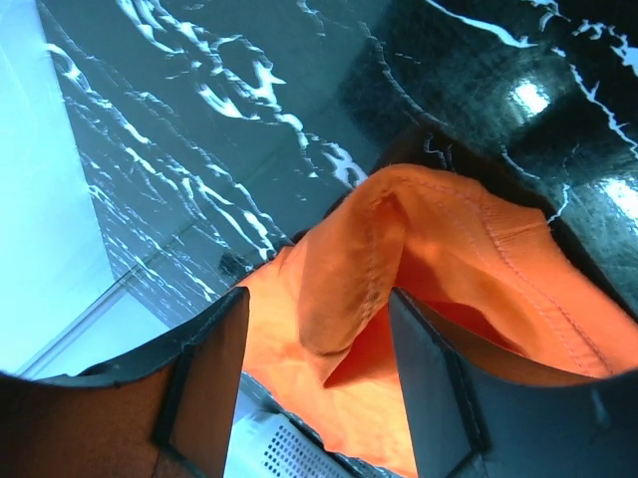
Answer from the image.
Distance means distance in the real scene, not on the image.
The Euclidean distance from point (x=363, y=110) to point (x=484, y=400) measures 11.1 cm.
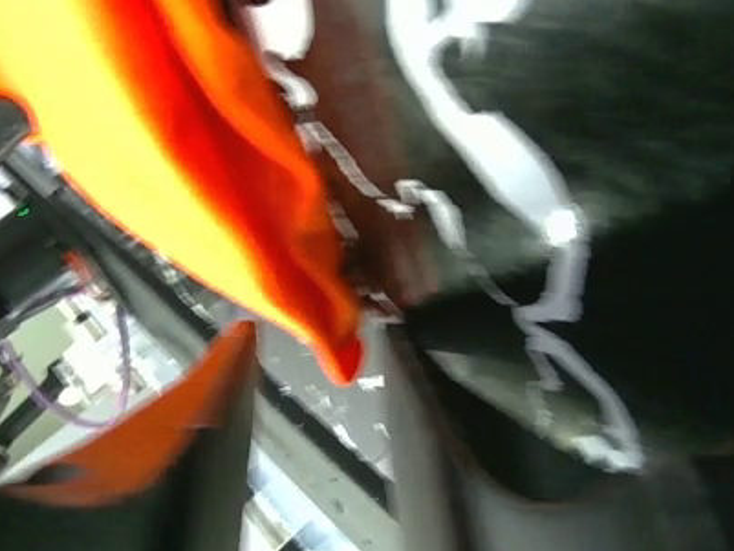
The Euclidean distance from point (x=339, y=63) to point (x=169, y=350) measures 41.9 cm.
